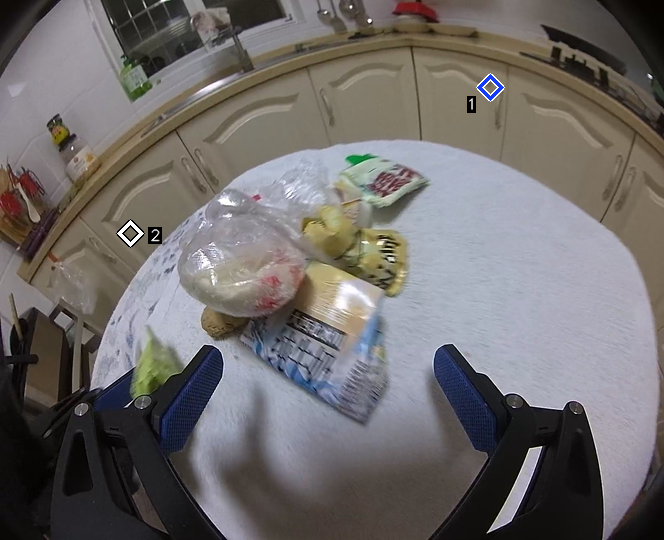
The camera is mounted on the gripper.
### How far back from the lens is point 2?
67.7 cm.

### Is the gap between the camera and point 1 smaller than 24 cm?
No.

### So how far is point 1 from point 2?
124.8 cm.

